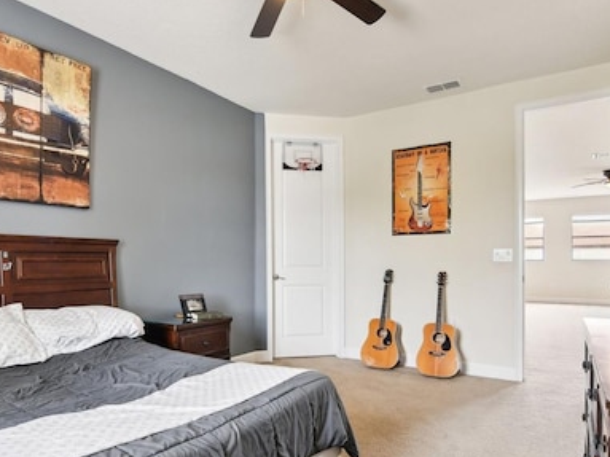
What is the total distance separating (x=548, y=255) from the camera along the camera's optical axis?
34.3 feet

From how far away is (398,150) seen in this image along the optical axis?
457cm

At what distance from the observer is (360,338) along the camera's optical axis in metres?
4.64

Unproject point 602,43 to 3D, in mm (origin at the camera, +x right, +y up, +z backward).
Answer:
(2141, 1318, -3285)

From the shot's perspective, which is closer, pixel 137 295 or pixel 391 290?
pixel 137 295

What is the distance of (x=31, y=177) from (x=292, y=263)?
8.66 ft

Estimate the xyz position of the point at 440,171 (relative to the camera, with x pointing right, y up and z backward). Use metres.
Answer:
(1.31, 0.54, -4.32)

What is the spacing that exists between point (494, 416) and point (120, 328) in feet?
8.47

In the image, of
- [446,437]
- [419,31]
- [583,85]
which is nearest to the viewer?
[446,437]

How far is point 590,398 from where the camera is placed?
1.47 metres

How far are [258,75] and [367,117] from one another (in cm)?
144

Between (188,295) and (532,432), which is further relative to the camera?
(188,295)

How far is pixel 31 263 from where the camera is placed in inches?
106

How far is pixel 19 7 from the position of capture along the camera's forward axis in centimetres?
278

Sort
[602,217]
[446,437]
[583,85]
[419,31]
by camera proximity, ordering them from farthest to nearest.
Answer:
[602,217] → [583,85] → [419,31] → [446,437]

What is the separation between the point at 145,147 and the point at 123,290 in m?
1.17

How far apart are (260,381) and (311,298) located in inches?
113

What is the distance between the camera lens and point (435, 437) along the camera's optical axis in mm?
2624

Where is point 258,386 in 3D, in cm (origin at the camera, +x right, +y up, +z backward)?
(-20, -68, -182)

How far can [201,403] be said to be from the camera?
1.60 meters

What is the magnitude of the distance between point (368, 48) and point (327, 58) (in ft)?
1.10

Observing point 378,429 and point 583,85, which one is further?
point 583,85

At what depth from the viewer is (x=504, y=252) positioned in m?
3.95
